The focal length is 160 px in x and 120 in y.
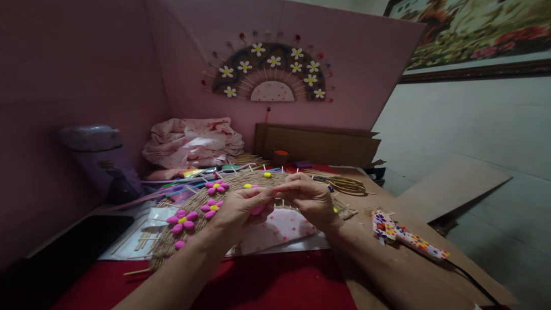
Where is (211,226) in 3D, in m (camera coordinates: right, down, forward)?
(-0.082, 0.123, 0.199)

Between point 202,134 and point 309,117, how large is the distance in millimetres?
383

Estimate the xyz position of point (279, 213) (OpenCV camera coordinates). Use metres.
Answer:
(0.007, 0.157, 0.314)

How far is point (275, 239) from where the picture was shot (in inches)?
10.93

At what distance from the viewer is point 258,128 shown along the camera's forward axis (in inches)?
23.87

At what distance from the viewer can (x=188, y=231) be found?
259mm

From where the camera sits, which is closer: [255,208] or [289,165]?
[255,208]

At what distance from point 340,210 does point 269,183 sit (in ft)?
0.631

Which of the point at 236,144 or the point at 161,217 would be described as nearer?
the point at 161,217

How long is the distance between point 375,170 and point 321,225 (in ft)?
6.085

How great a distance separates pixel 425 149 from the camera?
131.7cm

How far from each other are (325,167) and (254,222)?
44.9cm

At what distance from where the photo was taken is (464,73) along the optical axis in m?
1.070

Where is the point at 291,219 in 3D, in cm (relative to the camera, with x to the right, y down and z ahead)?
(3.2, 17.2, 31.3)

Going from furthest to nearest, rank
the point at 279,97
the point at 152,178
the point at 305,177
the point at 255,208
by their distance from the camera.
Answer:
the point at 279,97 > the point at 152,178 > the point at 305,177 > the point at 255,208

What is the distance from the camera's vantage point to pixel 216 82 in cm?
49.7

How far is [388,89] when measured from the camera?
0.574 metres

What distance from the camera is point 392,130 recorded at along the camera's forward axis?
5.268ft

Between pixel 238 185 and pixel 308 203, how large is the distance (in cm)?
17.1

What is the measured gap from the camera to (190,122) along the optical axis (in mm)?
491

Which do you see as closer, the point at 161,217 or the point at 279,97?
the point at 161,217

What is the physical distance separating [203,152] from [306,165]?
0.367 metres

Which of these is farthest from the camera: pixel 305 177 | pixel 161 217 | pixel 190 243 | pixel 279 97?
pixel 279 97
